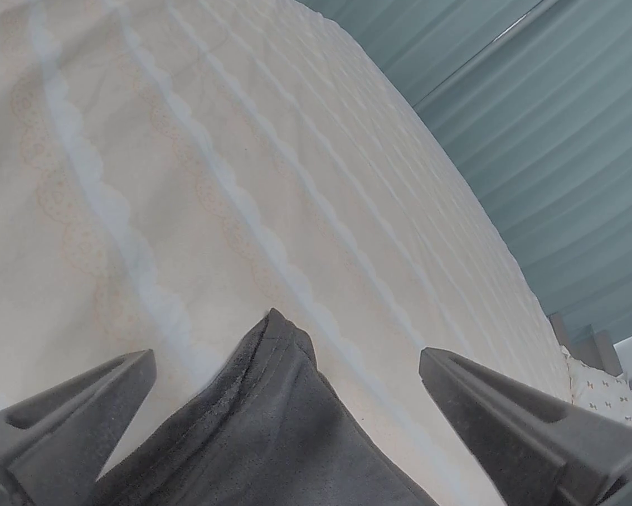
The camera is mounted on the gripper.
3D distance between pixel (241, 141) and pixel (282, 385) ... 16.2 centimeters.
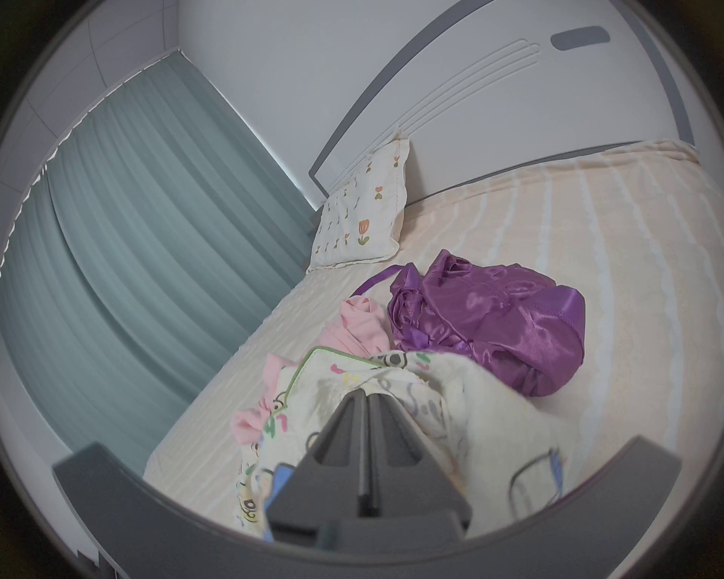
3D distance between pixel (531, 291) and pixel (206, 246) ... 147.9 centimeters.
